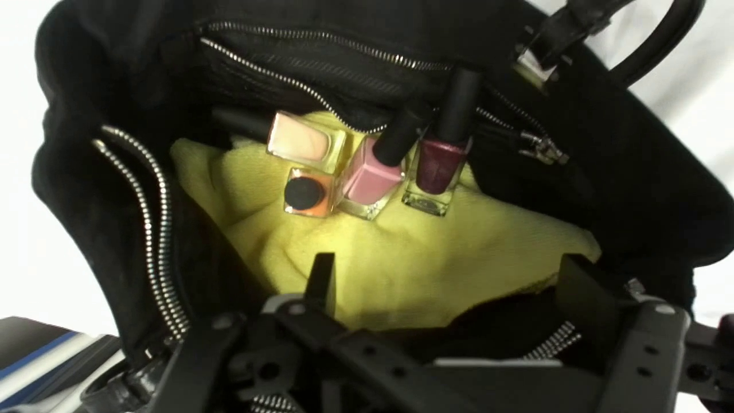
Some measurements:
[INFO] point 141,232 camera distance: 16.7 cm.
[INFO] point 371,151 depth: 23.6 cm.
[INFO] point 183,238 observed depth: 17.6 cm.
